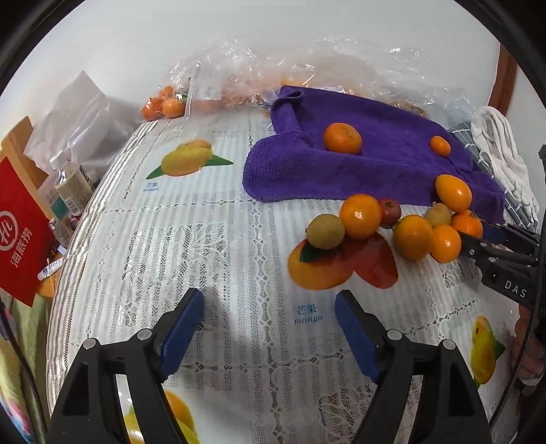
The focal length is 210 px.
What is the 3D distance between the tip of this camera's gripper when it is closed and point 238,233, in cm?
4.6

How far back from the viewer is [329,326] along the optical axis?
109mm

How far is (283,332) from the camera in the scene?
4.22 inches

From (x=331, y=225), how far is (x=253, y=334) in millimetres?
80

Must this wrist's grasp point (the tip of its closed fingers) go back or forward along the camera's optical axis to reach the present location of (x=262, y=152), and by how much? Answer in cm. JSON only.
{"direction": "forward", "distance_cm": 2.1}

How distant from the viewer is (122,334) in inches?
3.79

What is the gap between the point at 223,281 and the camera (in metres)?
0.123

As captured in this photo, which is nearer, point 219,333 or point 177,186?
point 219,333

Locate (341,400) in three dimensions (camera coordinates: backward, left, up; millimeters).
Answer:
(-83, -39, -89)

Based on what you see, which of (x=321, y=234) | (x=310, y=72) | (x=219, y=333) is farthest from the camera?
(x=310, y=72)

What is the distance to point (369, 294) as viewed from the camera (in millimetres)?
121

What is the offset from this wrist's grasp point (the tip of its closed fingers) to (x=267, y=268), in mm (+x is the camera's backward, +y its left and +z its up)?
(1, 2, 15)

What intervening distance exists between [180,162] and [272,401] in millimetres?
215

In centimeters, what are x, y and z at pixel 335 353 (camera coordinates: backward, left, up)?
(-10.0, -3.7, -6.5)

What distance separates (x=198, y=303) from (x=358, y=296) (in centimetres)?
9.5

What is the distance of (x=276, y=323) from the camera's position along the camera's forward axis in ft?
0.361

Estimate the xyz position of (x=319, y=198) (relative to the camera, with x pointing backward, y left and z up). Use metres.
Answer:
(-0.167, -0.041, 0.032)

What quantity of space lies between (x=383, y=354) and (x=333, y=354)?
4.4cm

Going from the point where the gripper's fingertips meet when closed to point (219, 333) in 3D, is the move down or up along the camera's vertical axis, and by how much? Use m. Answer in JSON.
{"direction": "down", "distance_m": 0.018}

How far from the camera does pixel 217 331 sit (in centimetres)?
10.6

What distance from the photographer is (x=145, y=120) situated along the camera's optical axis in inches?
10.21

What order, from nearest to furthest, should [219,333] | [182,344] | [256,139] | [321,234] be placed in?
[182,344] < [219,333] < [321,234] < [256,139]

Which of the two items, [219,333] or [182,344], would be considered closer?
[182,344]

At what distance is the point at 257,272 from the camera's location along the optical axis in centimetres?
12.8

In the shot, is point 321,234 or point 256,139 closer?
point 321,234

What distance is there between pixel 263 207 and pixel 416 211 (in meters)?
0.148

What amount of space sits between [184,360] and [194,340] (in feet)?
0.045
